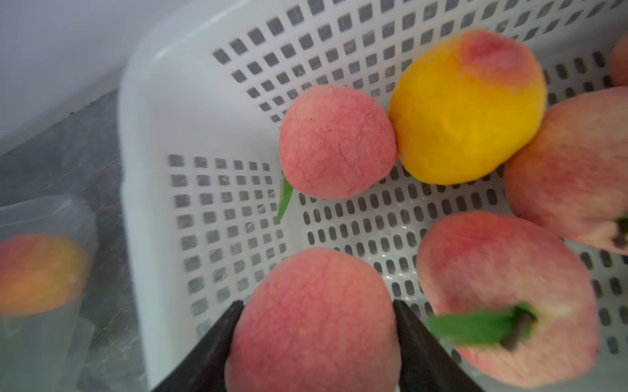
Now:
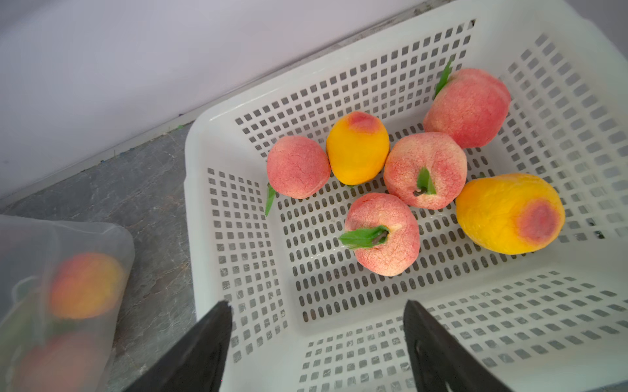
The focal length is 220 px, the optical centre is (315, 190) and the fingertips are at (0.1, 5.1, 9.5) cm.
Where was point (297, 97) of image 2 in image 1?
out of view
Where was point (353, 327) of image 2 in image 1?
out of view
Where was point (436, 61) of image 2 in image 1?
out of view
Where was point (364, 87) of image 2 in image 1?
out of view
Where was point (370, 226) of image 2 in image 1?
[495, 303]
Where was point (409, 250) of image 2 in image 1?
[582, 362]
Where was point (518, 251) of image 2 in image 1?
out of view
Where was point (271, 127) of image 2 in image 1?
[288, 69]
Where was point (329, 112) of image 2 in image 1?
[407, 33]
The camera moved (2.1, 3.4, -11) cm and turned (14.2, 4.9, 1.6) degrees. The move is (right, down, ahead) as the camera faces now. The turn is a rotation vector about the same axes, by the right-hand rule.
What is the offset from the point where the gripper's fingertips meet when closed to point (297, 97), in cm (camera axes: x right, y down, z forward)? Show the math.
In image 1: out of view, so can't triangulate
Estimated depth ≈ 22.5 cm
Right of the camera ≈ -1.8 cm
Down from the camera ≈ -8.9 cm
From the fingertips = (right, down, depth) − fingertips = (-1.8, -8.9, 22.5) − (0.1, 5.1, 9.5) = (-1.9, -14.0, 13.0) cm
Would closing now pinch that exact spot? no
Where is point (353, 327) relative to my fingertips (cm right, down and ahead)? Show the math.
In image 1: out of view, so can't triangulate
Estimated depth ≈ 23.1 cm
Right of the camera ≈ 3.9 cm
Down from the camera ≈ 13.4 cm
From the fingertips = (right, down, depth) − fingertips = (3.9, 13.4, 23.1) − (0.1, 5.1, 9.5) = (3.8, 8.3, 13.6) cm
Would closing now pinch that exact spot? no
